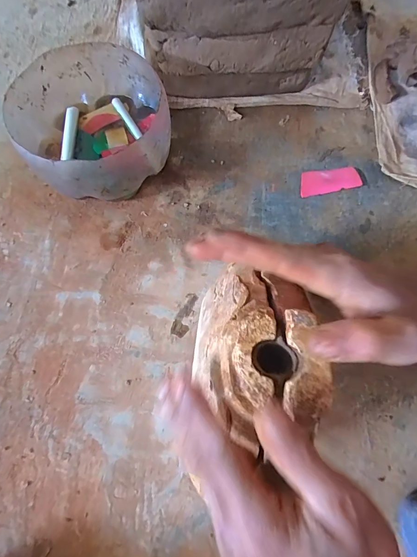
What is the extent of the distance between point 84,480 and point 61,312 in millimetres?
231

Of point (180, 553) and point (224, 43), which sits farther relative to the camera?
point (224, 43)

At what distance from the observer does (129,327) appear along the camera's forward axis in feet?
1.512

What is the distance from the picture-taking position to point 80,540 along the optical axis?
0.380 meters

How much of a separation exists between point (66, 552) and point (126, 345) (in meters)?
0.253

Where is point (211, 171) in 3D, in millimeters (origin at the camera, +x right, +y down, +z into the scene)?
(6, -198, 547)

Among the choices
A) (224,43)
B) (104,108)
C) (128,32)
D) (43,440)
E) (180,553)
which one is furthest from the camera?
(128,32)

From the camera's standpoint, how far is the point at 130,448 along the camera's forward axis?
411mm

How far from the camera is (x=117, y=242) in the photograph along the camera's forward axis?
1.651 feet

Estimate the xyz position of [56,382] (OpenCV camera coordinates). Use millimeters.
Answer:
(-220, 150, 436)

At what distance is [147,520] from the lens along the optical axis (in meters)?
0.385

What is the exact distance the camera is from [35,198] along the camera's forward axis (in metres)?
0.534

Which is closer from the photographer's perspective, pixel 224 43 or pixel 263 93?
pixel 224 43

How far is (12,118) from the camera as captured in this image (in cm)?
46.0

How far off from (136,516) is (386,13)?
3.398 ft

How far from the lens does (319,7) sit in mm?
428

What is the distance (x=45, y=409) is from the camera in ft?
1.396

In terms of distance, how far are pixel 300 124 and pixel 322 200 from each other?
16.8cm

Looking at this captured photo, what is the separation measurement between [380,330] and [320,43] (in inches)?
20.81

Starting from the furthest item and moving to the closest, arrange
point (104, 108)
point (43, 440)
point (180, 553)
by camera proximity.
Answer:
1. point (104, 108)
2. point (43, 440)
3. point (180, 553)

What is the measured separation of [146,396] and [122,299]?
150mm

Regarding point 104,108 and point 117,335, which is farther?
point 104,108

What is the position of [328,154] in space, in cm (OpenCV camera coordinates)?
(22.4, -23.1, 55.7)
